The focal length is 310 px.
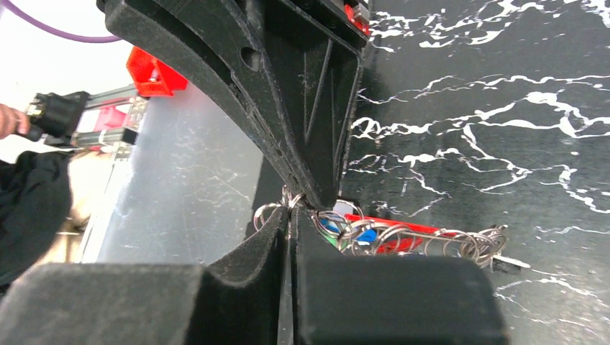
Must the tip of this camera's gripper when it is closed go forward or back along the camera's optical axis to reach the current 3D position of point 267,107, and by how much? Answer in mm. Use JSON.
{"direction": "back", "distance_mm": 23}

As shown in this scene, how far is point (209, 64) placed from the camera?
0.408 ft

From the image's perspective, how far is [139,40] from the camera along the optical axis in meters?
0.120

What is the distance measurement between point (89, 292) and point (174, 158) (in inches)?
22.77

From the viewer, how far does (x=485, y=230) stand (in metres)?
0.269

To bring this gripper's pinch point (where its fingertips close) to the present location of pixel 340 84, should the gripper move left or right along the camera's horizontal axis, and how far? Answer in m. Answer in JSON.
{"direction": "right", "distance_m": 0.025}

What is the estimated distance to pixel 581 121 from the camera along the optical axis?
0.256 meters

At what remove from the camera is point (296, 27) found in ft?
0.424

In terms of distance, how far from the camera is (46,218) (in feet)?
2.557

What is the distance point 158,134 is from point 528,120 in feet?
1.979

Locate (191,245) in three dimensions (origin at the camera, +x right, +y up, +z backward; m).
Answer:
(-0.172, -0.105, -0.469)

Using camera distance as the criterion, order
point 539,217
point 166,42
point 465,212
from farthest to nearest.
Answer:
point 465,212 > point 539,217 > point 166,42

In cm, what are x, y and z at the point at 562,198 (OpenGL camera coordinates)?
(20.7, -1.8, -24.8)

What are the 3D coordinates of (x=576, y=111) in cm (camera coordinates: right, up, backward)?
(22.8, 5.4, -26.0)

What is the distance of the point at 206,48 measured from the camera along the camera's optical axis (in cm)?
12.2

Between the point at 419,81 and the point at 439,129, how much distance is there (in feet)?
0.213

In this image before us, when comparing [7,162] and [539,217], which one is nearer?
[539,217]

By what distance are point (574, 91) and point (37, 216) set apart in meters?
1.058

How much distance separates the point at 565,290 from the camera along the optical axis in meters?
0.231

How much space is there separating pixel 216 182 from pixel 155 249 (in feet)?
0.532

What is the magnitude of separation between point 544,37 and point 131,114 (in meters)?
0.750

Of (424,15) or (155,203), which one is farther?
(155,203)

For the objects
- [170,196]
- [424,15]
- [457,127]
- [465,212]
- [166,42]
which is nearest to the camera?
[166,42]

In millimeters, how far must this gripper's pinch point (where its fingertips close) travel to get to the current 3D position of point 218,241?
323

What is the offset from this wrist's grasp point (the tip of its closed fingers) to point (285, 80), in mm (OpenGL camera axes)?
(0, 58, 17)

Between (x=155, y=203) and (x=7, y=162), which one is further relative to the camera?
(x=7, y=162)

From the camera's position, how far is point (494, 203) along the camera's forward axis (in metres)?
0.273
